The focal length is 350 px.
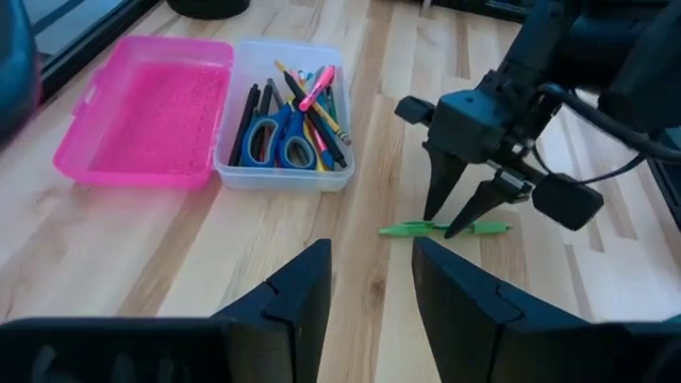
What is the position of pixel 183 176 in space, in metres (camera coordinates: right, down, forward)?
(-0.143, -0.017, 0.310)

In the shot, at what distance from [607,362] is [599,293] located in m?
0.366

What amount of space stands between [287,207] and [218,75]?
0.716ft

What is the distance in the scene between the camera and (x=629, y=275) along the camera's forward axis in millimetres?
340

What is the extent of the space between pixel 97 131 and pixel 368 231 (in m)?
0.292

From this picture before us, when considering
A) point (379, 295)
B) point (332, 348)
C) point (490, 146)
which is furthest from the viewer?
point (379, 295)

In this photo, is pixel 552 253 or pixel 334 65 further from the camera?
pixel 334 65

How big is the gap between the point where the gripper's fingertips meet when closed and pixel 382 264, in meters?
0.213

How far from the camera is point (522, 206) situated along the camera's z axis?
1.232ft

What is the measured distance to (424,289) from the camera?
3.68 inches

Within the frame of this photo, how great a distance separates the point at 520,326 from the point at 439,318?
1.16 inches

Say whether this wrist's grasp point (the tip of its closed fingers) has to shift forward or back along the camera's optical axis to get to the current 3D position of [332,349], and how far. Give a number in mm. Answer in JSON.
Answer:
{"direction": "forward", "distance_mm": 159}

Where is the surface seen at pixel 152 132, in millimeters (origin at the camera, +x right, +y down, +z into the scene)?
(-203, -67, 366)

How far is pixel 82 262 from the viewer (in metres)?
0.283

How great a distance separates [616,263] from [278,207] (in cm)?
34.6

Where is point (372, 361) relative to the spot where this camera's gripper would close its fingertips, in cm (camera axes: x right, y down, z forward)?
(1.3, 11.0, 15.7)

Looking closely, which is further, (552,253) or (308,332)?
(552,253)

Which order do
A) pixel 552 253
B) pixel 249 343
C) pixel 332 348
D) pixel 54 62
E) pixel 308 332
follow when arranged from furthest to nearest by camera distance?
pixel 54 62 > pixel 552 253 > pixel 332 348 > pixel 308 332 > pixel 249 343

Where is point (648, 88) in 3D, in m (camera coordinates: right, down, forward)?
(0.163, -0.057, 0.182)

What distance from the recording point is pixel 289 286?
7.2 cm

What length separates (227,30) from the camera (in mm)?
506

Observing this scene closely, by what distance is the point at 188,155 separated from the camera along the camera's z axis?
0.354 m

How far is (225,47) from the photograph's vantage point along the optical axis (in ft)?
1.406

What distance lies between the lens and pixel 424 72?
502 millimetres

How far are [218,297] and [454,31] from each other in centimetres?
55.7

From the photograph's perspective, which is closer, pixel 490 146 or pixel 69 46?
pixel 490 146

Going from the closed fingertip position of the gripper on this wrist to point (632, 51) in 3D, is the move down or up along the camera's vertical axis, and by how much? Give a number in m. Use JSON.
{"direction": "up", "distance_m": 0.096}
